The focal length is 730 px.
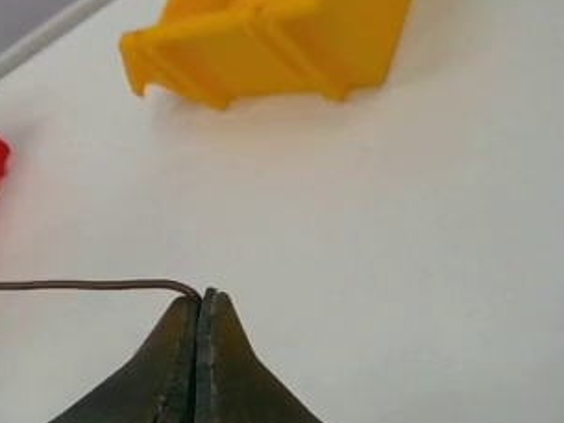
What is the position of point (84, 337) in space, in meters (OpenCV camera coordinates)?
(-0.118, 0.075, 0.428)

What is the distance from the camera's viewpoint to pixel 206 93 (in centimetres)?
44.0

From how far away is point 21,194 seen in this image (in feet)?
1.80

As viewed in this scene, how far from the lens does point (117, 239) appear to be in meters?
0.46

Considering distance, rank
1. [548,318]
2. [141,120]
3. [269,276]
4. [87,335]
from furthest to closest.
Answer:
1. [141,120]
2. [87,335]
3. [269,276]
4. [548,318]

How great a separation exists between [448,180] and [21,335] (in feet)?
0.95

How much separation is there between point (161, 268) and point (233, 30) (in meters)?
0.14

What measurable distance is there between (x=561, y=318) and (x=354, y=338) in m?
0.09

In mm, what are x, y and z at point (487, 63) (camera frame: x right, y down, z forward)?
(98, -71, 359)

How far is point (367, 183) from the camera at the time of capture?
1.196 feet

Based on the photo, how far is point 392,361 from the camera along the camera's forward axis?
1.017ft

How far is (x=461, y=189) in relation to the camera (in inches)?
13.12

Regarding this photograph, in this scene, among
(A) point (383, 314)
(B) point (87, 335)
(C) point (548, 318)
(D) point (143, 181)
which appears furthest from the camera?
(D) point (143, 181)

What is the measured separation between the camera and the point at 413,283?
0.32 metres

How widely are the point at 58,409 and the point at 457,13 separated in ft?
1.01

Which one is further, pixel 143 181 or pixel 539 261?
pixel 143 181

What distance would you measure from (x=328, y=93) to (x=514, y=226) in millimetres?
132

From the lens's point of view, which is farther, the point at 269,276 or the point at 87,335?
the point at 87,335

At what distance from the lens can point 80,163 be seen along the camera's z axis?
52.3 cm

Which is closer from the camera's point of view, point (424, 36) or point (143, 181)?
point (424, 36)

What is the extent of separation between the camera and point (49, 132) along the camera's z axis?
57.0 cm

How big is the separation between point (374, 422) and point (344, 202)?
112mm

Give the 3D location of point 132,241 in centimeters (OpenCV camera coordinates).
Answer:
(-9.3, 1.8, 44.7)
